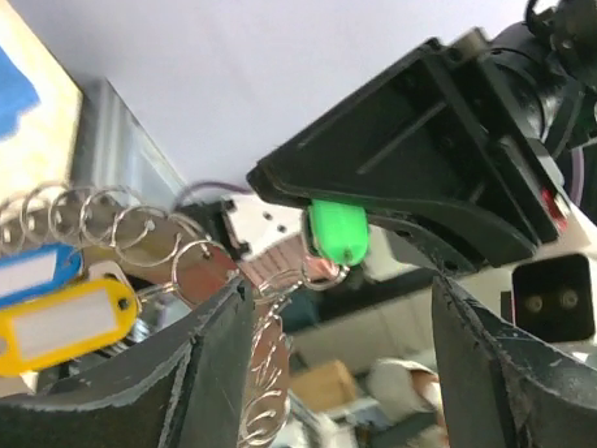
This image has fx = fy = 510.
> How far is the green plastic key tag seen at (338, 228) from the end of the gripper fingers?
[1] 0.037 meters
[2] 0.018 meters
[3] 0.076 meters
[1]
